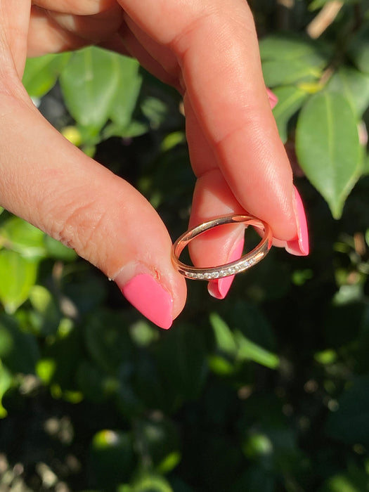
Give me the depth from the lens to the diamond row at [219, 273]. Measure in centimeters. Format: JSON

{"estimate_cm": 16.6}

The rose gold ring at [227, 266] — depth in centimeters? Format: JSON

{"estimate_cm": 16.5}

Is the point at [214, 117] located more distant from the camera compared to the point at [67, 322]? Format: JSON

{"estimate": false}

